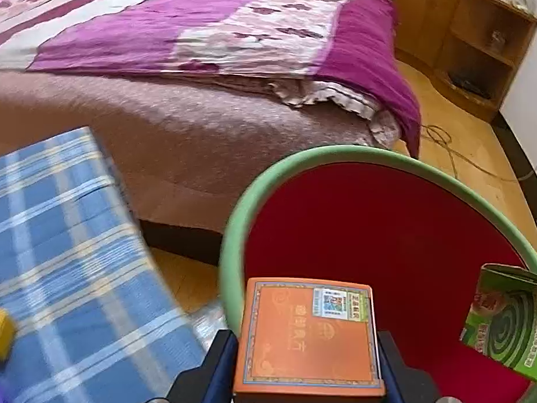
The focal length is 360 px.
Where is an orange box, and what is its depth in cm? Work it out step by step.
Pixel: (307, 367)
Edges: (237, 358), (377, 358)
Apparent size = 377 - 237 = 140 px
True size: about 4.1 cm
Depth = focal length * true size / apparent size = 360 * 4.1 / 140 = 10.5 cm
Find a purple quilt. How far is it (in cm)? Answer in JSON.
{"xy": [120, 22], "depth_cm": 67.0}
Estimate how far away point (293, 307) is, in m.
0.113
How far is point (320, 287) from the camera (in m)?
0.119
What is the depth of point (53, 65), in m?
0.587
